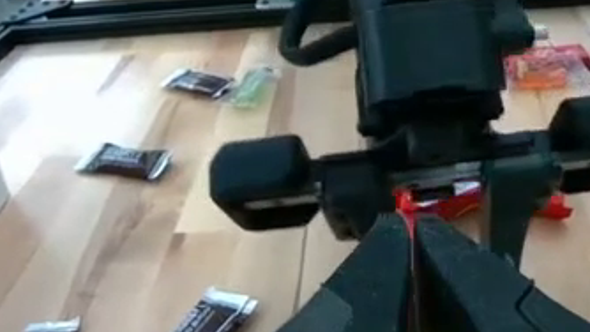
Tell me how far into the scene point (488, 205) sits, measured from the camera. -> around 22 centimetres
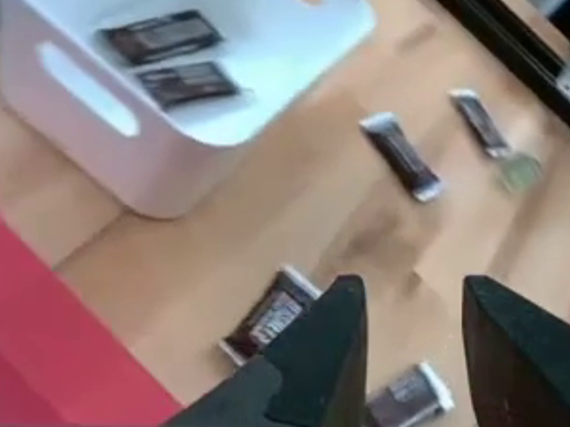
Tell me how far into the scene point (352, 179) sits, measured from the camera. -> around 43 centimetres
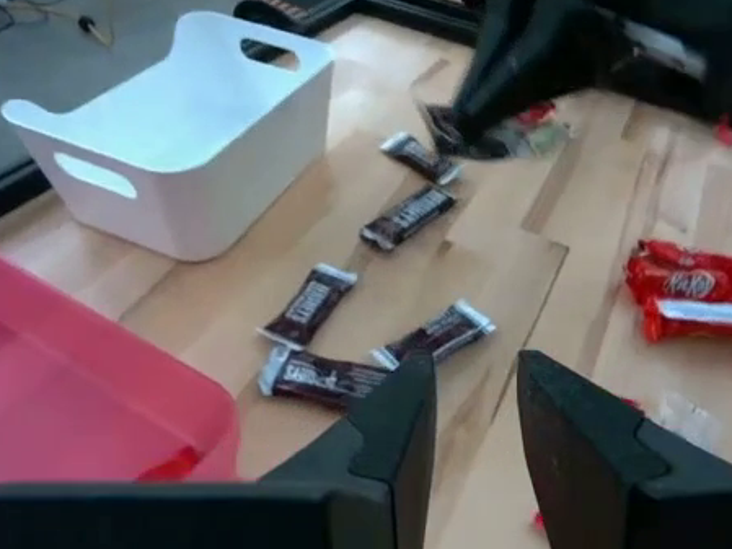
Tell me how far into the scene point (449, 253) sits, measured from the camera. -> around 38 centimetres
